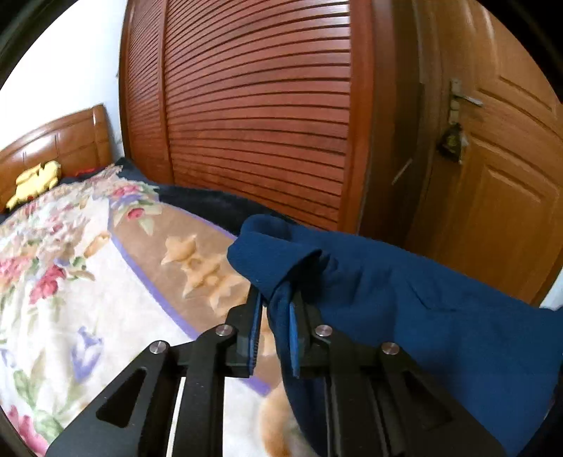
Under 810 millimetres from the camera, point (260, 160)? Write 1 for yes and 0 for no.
1
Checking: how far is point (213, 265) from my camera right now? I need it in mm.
297 millimetres
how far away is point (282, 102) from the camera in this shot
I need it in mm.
340 millimetres
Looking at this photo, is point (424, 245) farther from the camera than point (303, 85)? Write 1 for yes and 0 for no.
1
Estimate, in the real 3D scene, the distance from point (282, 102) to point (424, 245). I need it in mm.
740 millimetres
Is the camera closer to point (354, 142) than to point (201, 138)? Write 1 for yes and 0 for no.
1
